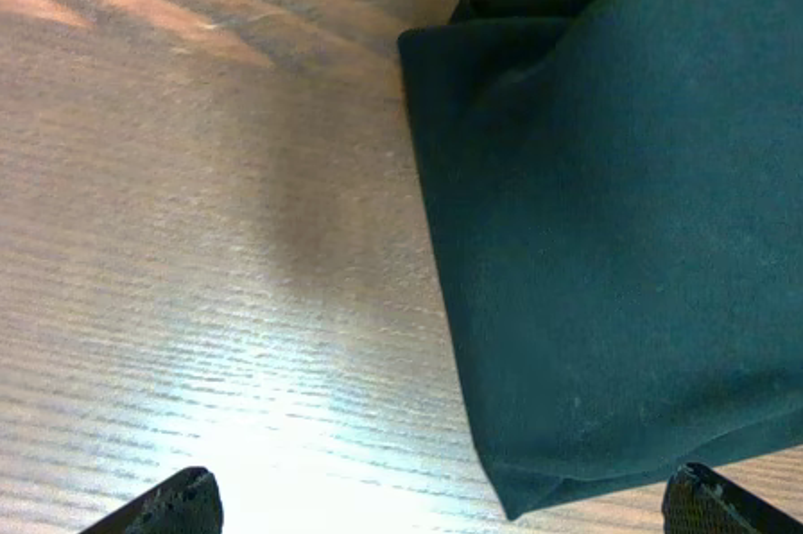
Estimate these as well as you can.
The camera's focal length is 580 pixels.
In this wrist-cam shot, is the black t-shirt at (714, 138) right of the fingers? Answer: Yes.
What is the projected distance from the fingertips to the black t-shirt at (714, 138) along the approach direction? Answer: Around 5.0 inches.
